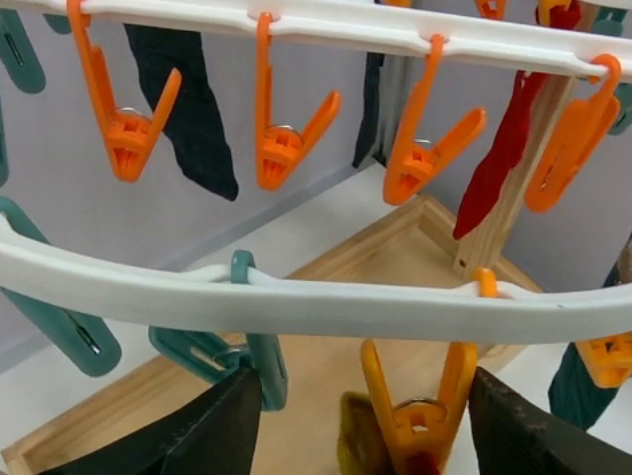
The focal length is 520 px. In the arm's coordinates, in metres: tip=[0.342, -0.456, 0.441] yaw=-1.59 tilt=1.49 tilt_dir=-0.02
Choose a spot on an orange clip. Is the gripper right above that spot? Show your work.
Orange clip: pixel (416, 165)
Where the gripper would land: (358, 381)
Error right in the picture ≈ 0.024 m
Error up in the picture ≈ 0.109 m
Picture right, in the arm's axes = (cos(yaw), sin(yaw)) = (cos(-1.59), sin(-1.59)) = (-0.019, -1.000)
Picture up, in the arm's axes = (-sin(yaw), cos(yaw)) = (1.000, -0.019)
Move = error right × picture right + error up × picture up = 0.024 × (-0.019, -1.000) + 0.109 × (1.000, -0.019) = (0.109, -0.026) m
Goal = tip + move = (0.342, -0.456) + (0.109, -0.026) = (0.451, -0.482) m
Length of the move = √(0.109² + (-0.026)²) = 0.112 m
Lined up (within 0.02 m)? 0.112 ≥ 0.02, so no
